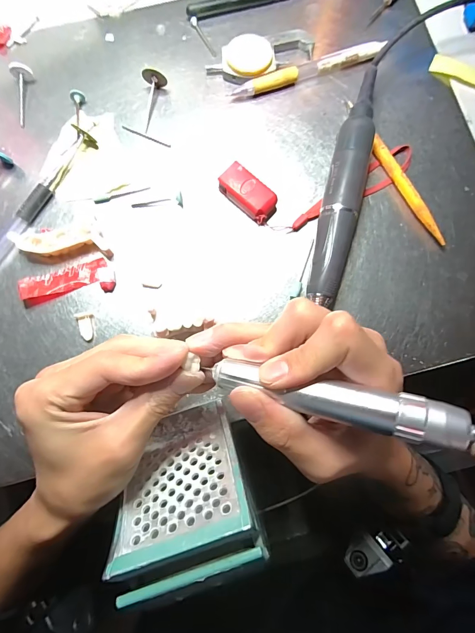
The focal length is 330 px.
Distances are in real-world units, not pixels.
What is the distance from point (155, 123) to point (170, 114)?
15 mm

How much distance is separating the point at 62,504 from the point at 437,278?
11.20 inches

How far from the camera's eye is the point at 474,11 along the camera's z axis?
285mm

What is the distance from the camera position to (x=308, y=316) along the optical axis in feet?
0.522

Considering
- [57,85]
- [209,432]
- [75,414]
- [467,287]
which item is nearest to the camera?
[75,414]

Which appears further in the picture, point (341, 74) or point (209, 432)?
point (341, 74)

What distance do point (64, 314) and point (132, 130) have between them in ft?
0.518

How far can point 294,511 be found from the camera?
0.333 metres

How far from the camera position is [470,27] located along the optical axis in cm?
29.3

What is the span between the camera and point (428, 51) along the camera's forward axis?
0.291 m

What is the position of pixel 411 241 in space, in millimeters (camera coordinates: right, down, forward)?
(134, -58, 256)

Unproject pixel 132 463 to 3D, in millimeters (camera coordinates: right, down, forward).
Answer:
(-54, 77, 173)

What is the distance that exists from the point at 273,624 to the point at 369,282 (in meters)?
0.305

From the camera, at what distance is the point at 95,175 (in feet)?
0.856

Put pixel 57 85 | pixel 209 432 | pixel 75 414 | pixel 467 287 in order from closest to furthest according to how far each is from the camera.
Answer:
pixel 75 414 → pixel 209 432 → pixel 467 287 → pixel 57 85

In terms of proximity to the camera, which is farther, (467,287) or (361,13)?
(361,13)

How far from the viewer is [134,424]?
0.171 metres

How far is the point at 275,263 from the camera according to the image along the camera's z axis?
0.253m

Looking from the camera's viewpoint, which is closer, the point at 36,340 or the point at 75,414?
the point at 75,414

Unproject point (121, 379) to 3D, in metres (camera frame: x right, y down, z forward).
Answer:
(-0.057, 0.031, 0.164)

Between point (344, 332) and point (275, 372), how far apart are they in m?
0.035

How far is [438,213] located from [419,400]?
188mm

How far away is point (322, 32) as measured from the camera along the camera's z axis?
0.290 m
